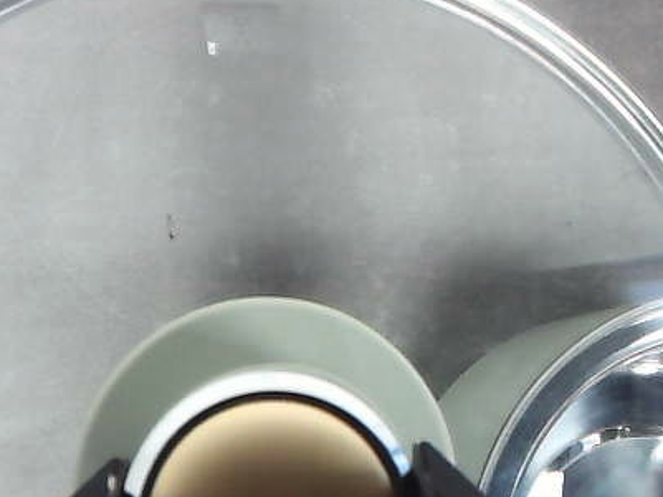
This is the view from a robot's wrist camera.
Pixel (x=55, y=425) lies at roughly 0.394 meters from the camera.
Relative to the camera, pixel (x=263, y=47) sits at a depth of 0.460 meters.
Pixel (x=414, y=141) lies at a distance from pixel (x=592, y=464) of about 0.207 meters.
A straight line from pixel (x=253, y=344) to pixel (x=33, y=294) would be 0.326 meters long.
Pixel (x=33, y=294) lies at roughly 0.411 meters from the camera.
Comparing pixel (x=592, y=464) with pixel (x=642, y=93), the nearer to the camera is pixel (x=592, y=464).
